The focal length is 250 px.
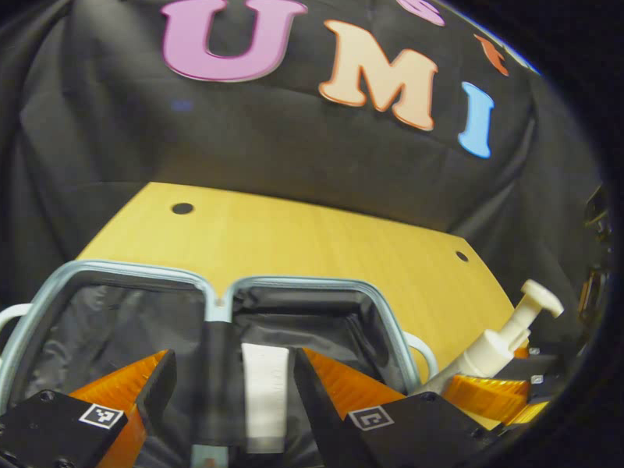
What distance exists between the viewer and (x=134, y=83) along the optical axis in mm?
382

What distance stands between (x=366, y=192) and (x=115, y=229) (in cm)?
67.0

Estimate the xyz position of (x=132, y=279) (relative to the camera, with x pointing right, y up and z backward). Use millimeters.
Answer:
(-228, -66, -256)

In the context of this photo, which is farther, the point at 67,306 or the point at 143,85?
the point at 143,85

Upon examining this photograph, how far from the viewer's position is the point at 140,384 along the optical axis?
0.069 meters

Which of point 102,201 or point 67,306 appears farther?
point 102,201

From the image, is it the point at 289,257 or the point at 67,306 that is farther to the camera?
the point at 289,257

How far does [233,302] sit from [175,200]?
1.329 feet

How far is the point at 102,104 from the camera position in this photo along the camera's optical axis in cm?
38.2

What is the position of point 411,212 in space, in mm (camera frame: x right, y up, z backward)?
(352, 87, -822)

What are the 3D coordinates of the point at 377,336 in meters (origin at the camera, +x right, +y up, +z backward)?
(0.092, -0.144, -0.291)

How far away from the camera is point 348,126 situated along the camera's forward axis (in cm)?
59.2

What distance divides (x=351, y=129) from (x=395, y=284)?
0.435 m

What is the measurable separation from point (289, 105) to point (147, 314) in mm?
567

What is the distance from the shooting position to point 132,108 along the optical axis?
423mm

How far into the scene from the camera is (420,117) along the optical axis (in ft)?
1.973

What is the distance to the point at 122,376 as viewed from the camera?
0.070m

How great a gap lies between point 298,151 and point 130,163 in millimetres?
452

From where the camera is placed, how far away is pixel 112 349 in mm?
179

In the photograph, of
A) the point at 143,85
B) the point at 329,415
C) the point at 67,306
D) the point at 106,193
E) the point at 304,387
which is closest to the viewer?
the point at 329,415

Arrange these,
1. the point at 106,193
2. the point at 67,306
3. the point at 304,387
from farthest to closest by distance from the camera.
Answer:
the point at 106,193 > the point at 67,306 > the point at 304,387

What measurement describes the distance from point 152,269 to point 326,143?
20.86 inches

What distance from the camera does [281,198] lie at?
69.8 cm
